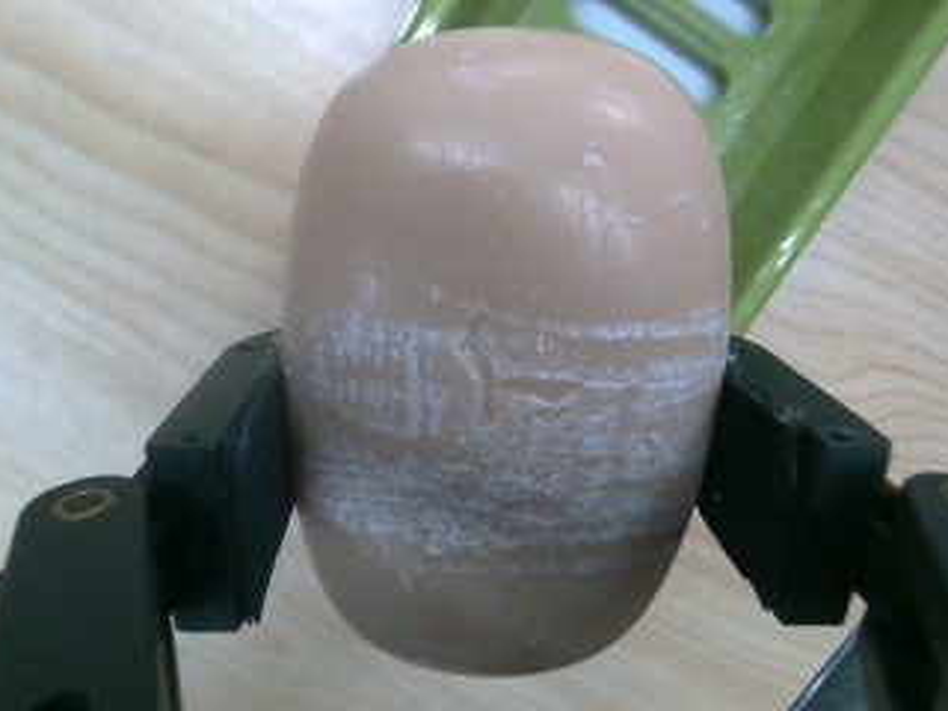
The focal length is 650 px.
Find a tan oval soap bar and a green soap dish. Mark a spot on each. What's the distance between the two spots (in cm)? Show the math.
Tan oval soap bar: at (508, 303), depth ~ 6.8 cm
Green soap dish: at (801, 69), depth ~ 15.1 cm
Difference across the image ~ 9.8 cm
Depth difference = 15.1 - 6.8 = 8.3 cm
Total distance = sqrt(difference across the image**2 + depth difference**2) = sqrt(9.8**2 + 8.3**2) = 12.8 cm
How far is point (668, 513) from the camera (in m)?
0.080
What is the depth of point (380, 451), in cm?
7.6
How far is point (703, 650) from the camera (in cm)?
19.5
